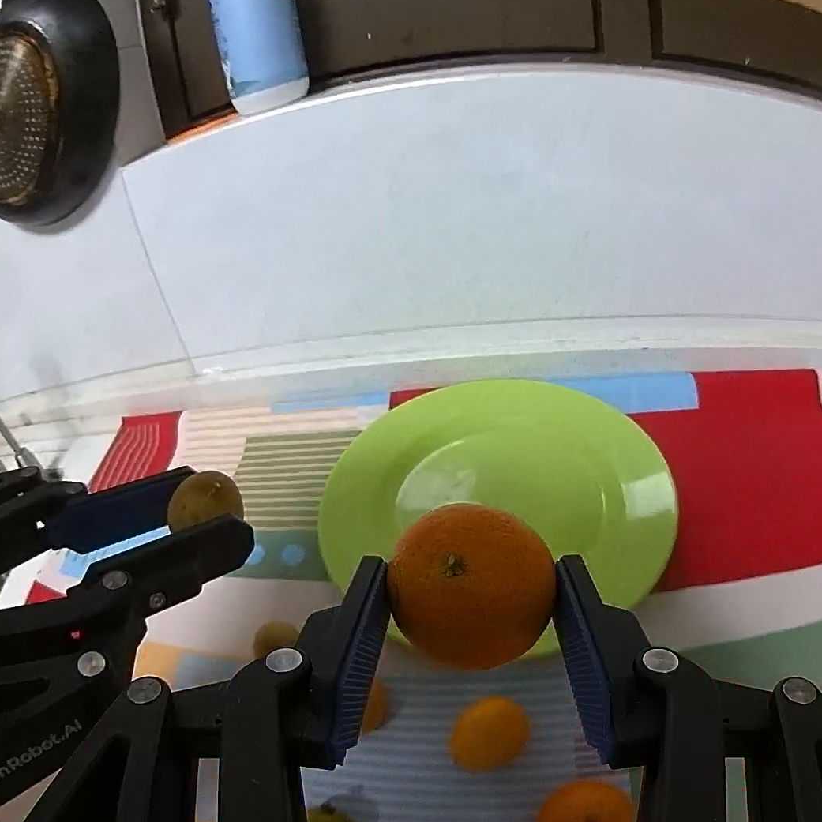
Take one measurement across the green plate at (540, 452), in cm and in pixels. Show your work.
Physical span: about 22.1 cm
Edges: (329, 477), (676, 500)
Span in pixels = sqrt((676 - 329)^2 + (500 - 477)^2) = 348 px
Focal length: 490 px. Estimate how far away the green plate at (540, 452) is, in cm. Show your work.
Distance = focal length * physical span / span in pixels = 490 * 22.1 / 348 = 31.1 cm
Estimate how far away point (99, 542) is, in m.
0.122
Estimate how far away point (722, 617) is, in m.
0.230
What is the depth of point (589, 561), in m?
0.262
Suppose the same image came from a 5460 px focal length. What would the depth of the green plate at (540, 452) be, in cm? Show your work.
Distance = focal length * physical span / span in pixels = 5460 * 22.1 / 348 = 346.7 cm
